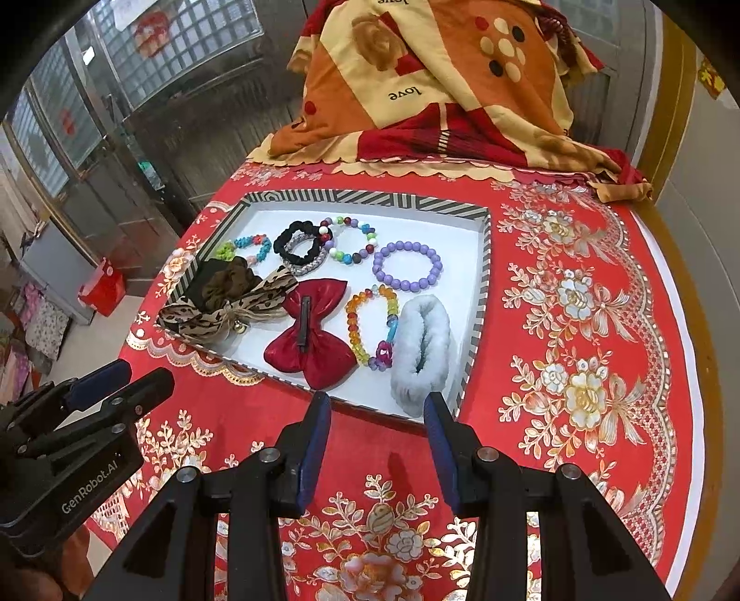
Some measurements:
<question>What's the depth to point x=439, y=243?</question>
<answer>About 29.4 cm</answer>
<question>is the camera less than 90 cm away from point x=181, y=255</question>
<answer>Yes</answer>
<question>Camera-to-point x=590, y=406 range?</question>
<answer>About 19.1 cm</answer>
